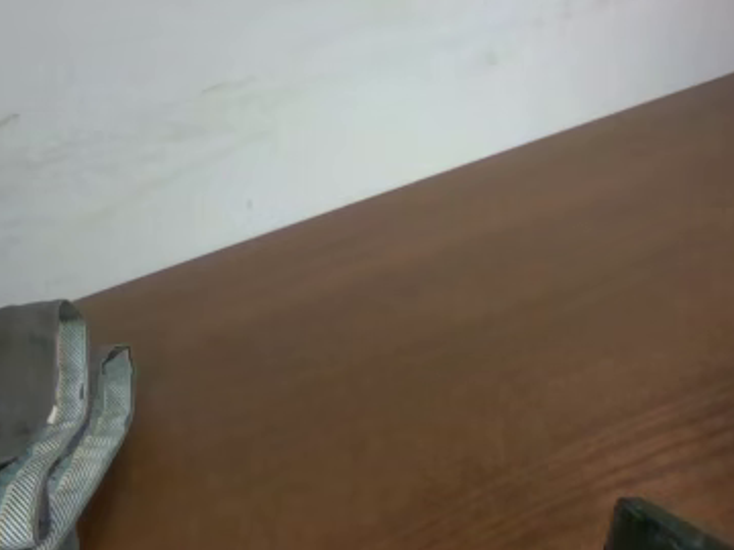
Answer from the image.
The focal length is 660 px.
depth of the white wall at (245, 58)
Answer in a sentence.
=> The distance between the lens and the white wall at (245, 58) is 57.4cm.
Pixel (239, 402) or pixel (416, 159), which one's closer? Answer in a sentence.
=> Comparing pixel (416, 159) and pixel (239, 402), the smaller distance from the camera belongs to pixel (239, 402).
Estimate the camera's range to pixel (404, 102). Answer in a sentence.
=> From where the picture was taken, pixel (404, 102) is about 65.0cm away.
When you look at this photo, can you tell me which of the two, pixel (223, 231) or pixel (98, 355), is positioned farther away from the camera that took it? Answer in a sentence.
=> Of the two, pixel (223, 231) and pixel (98, 355), the farther is pixel (223, 231).
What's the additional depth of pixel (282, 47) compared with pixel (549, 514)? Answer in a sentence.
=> The distance from the camera to pixel (282, 47) exceeds that to pixel (549, 514) by 28.1cm.
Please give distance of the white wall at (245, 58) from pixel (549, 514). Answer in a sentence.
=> A straight line from the white wall at (245, 58) to pixel (549, 514) would be 44.3cm long.
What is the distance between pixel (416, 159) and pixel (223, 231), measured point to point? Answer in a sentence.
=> The vector from pixel (416, 159) to pixel (223, 231) has a length of 20.6cm.
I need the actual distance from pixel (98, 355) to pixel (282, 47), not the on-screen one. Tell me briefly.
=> Straight-line distance, pixel (98, 355) to pixel (282, 47): 31.8cm.
